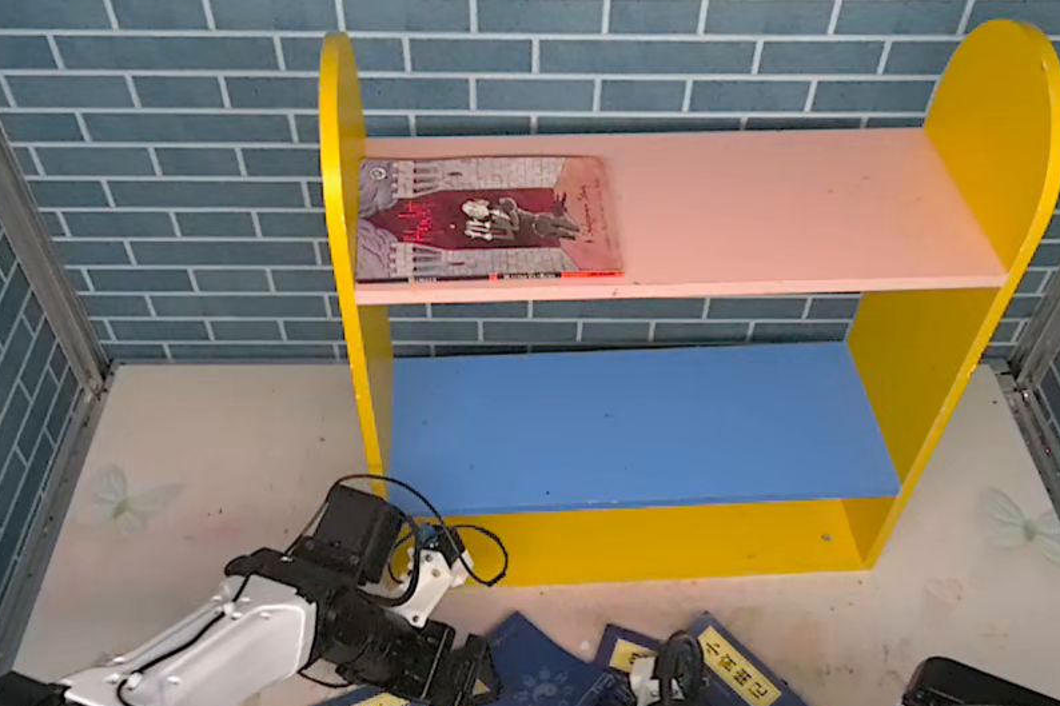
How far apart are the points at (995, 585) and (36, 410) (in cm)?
110.7
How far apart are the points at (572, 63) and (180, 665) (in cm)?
70.8
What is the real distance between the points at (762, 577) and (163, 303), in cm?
79.0
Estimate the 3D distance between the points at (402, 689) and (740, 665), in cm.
34.4
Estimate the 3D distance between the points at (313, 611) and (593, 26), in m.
0.633
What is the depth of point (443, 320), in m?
1.244
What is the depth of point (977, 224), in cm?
78.3
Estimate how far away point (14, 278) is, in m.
1.120
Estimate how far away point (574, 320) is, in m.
1.248
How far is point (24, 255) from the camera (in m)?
1.131
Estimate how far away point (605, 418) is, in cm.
100.4
